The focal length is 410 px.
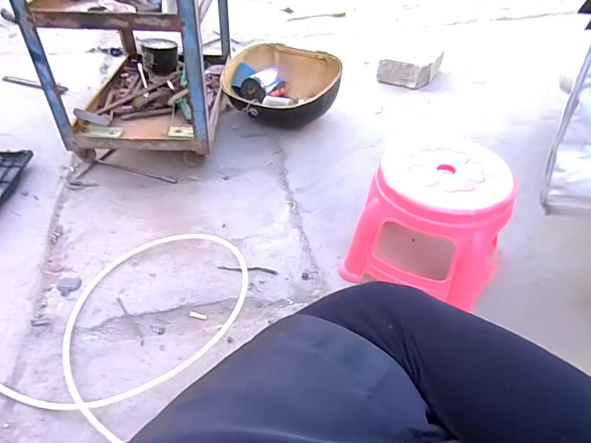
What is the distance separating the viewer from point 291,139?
131.4 cm

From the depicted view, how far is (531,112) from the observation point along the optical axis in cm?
134.4

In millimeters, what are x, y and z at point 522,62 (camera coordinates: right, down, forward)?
(830, -576, 1585)

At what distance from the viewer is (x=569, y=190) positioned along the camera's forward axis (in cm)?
69.4

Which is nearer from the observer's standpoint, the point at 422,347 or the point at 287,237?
the point at 422,347

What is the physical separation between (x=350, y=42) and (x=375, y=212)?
49.06 inches

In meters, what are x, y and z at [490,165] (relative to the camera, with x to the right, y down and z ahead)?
(0.371, -0.104, 0.804)

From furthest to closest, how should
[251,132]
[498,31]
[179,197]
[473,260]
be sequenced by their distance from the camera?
1. [498,31]
2. [251,132]
3. [179,197]
4. [473,260]

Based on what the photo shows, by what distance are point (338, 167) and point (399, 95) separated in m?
0.48

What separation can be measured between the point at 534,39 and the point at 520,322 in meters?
1.41

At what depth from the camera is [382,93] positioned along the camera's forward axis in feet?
4.95

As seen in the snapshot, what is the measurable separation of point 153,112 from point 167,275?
57.4 centimetres

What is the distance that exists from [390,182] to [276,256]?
13.17 inches

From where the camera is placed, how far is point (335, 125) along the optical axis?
136.9 cm

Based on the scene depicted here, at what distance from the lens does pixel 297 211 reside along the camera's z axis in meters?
1.08

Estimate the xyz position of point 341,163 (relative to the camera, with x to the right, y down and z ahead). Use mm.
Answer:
(133, -165, 1210)

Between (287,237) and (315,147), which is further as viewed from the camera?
(315,147)

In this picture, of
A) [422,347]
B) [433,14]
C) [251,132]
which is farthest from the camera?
[433,14]

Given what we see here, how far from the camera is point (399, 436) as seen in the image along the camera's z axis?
18.5cm

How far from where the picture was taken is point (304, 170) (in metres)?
1.21

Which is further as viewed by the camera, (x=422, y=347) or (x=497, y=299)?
(x=497, y=299)

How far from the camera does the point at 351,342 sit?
8.23 inches

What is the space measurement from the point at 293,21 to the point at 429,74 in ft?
2.82
